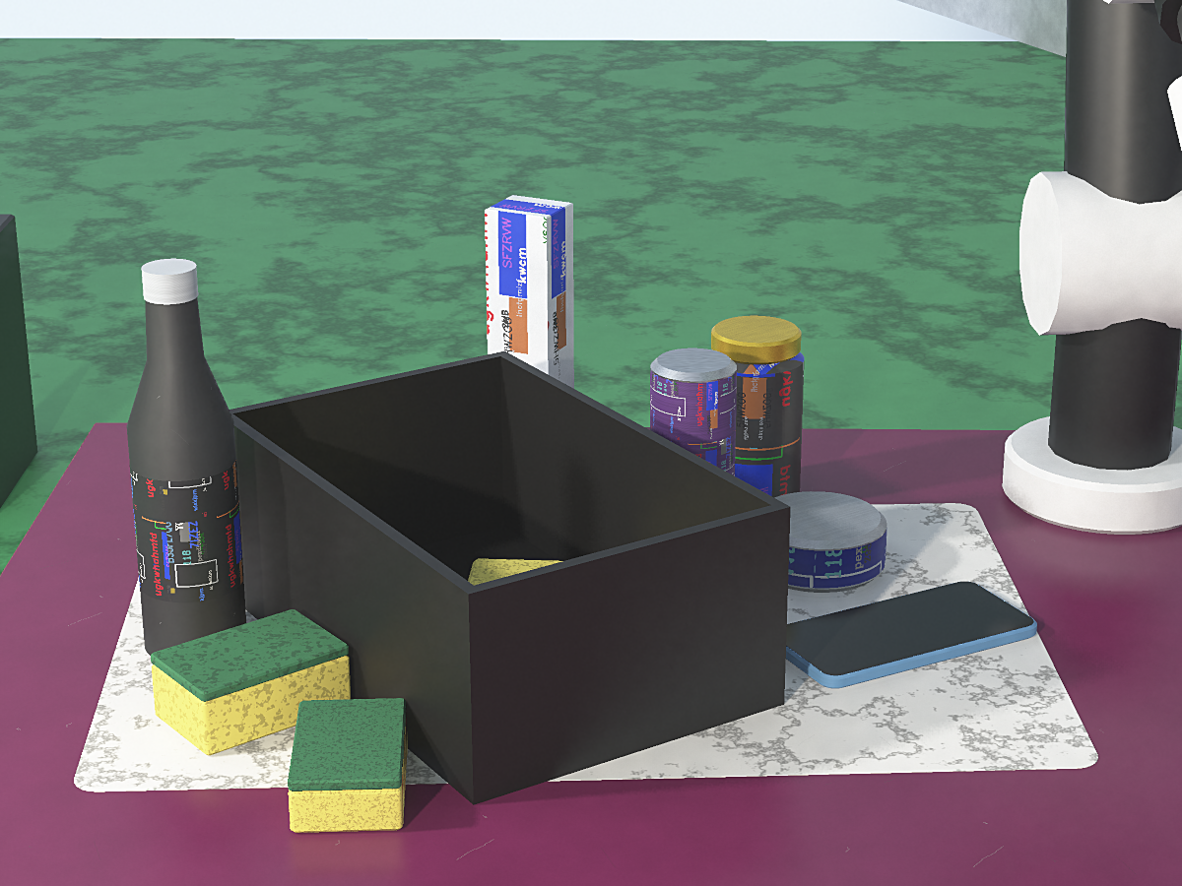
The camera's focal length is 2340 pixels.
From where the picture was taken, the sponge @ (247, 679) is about 4.1 ft away.
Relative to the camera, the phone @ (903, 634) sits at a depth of 4.5 ft.
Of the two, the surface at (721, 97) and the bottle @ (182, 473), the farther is the surface at (721, 97).
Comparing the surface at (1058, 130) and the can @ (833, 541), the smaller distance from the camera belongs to the can @ (833, 541).
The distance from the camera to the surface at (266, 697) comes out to 4.1 ft.
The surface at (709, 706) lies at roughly 4.2 ft from the camera.
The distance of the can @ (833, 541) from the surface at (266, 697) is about 1.2 ft.
